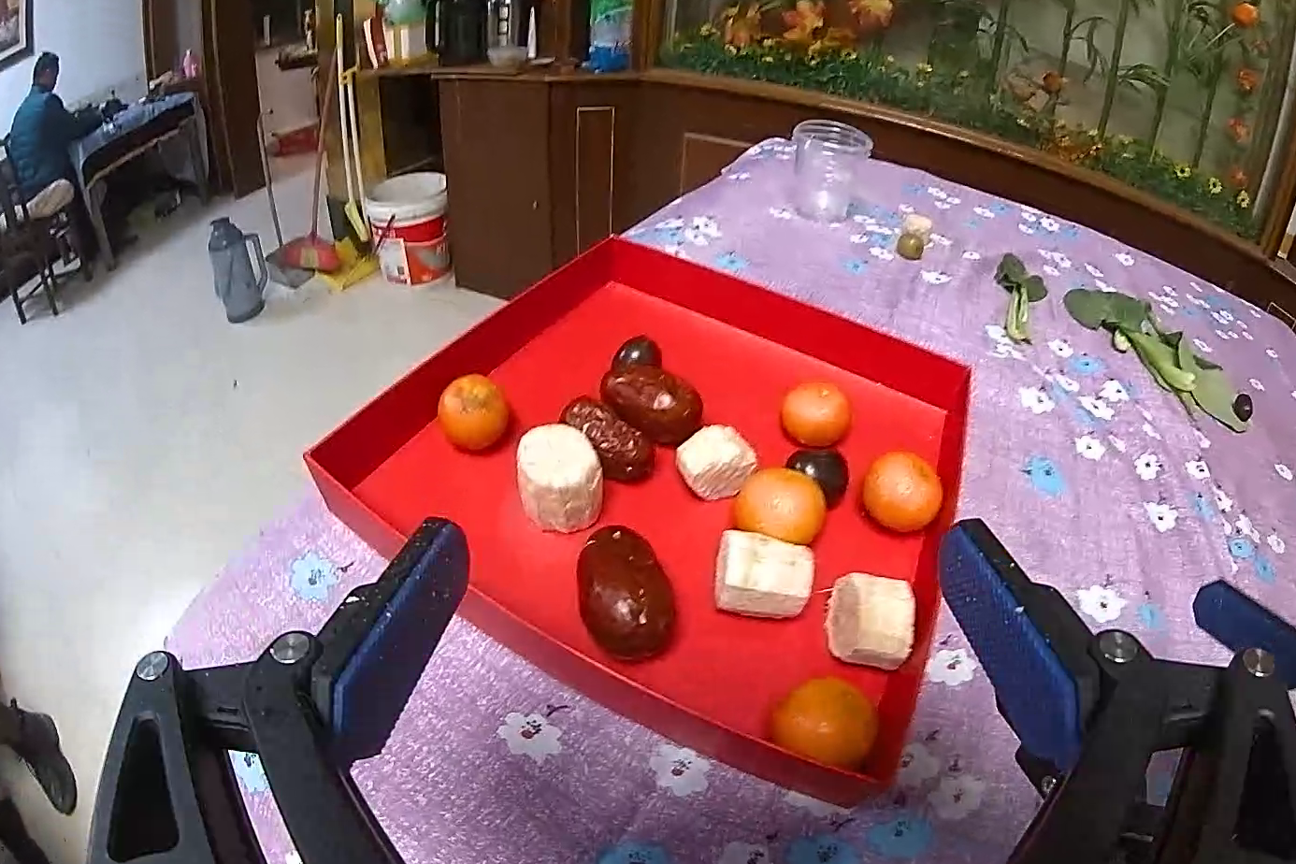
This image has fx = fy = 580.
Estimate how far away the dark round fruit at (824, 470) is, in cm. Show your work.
Real size ~ 2.7 cm
Edges: (802, 449), (845, 491)
Size in the image = sqrt((845 - 802)**2 + (491 - 449)**2) = 60 px
Depth = focal length * real size / size in the image = 580 * 2.7 / 60 = 26.1 cm
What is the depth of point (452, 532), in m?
0.098
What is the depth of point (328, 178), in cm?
180.4
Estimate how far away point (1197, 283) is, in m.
0.573
